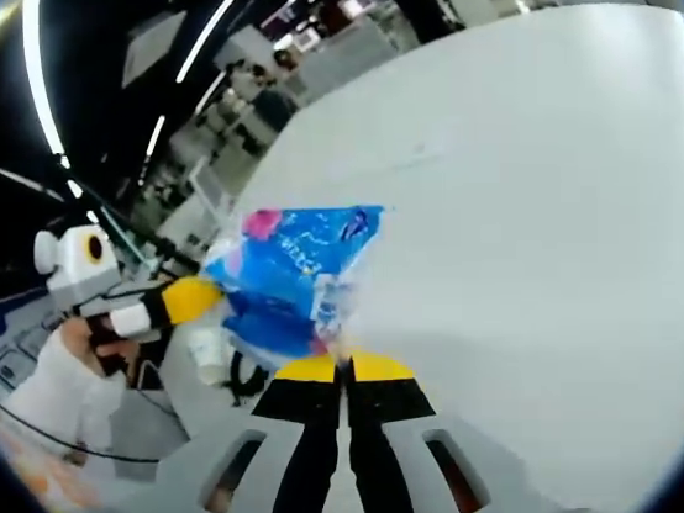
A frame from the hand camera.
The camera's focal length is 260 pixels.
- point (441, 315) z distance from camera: 0.23 m
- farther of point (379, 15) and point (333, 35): Point (379, 15)
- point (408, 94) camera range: 0.49 m
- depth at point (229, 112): 3.80 m
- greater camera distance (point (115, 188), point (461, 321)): Point (115, 188)
